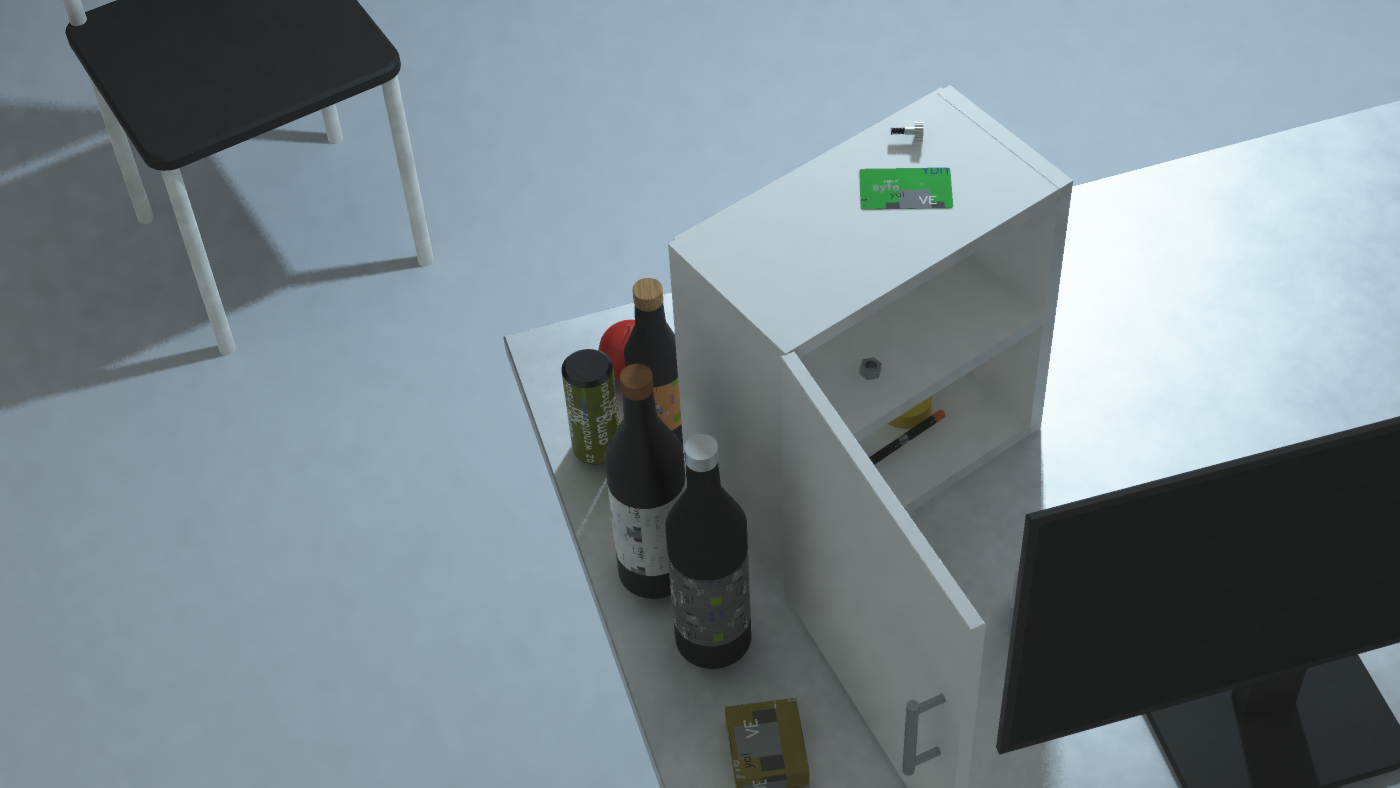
1. Please verify whether the lens is less than 400 centimetres from the bottle at (642,486). Write 1 for yes and 0 for no.
1
2. How far does the point at (898,536) sit from the card at (905,188)? Tell me briefly.
About 40 centimetres, straight-line.
3. From where this photo was taken, how far away is the card at (905,188)? Tell me briefly.
Approximately 196 centimetres.
